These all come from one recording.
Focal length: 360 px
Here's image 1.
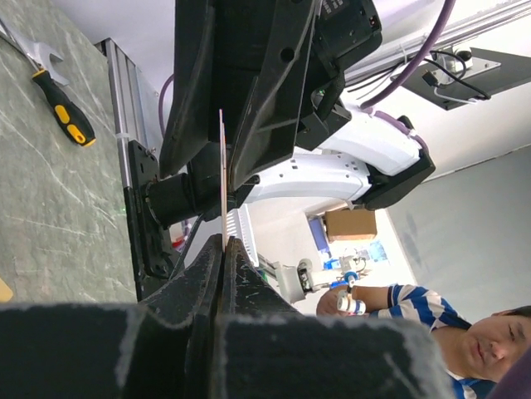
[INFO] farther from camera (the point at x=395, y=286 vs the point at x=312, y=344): the point at x=395, y=286
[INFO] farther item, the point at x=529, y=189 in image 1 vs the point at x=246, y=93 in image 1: the point at x=529, y=189 in image 1
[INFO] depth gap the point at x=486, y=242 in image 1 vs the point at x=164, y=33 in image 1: 1.99m
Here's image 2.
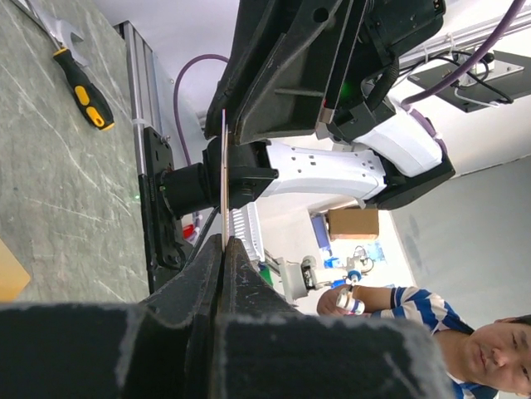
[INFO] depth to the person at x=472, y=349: 1.01m
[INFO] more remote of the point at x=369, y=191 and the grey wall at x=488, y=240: the grey wall at x=488, y=240
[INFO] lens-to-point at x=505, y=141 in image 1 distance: 2.44m
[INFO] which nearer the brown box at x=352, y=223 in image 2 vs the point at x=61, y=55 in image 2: the point at x=61, y=55 in image 2
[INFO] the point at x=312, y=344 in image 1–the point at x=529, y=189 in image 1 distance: 3.18m
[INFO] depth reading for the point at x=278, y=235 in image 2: 2.58m
